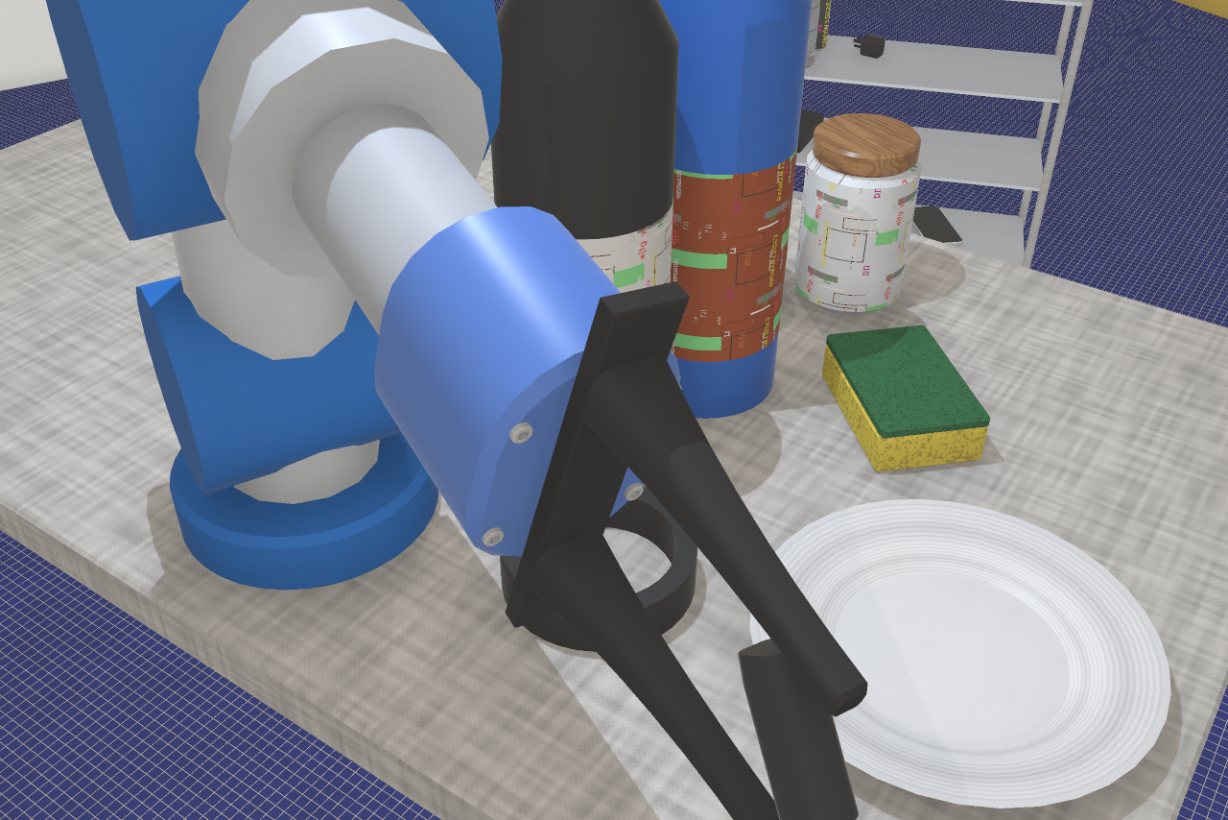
For this image, determine the depth of pixel 211,431.
1) 0.539 m
2) 0.383 m
Answer: 1
For this image, determine the depth of the plate at 980,653.
1) 0.264 m
2) 0.123 m
3) 0.567 m
Answer: 3
For this image, determine the depth of the jar at 857,212.
1) 0.404 m
2) 1.416 m
3) 0.756 m
Answer: 3
For this image, determine the depth of the sponge at 904,398.
1) 0.681 m
2) 0.157 m
3) 0.327 m
Answer: 1
For this image, determine the depth of pixel 871,410.
1) 1.108 m
2) 0.673 m
Answer: 2
For this image, determine the depth of pixel 103,777.
1) 1.492 m
2) 0.761 m
Answer: 1
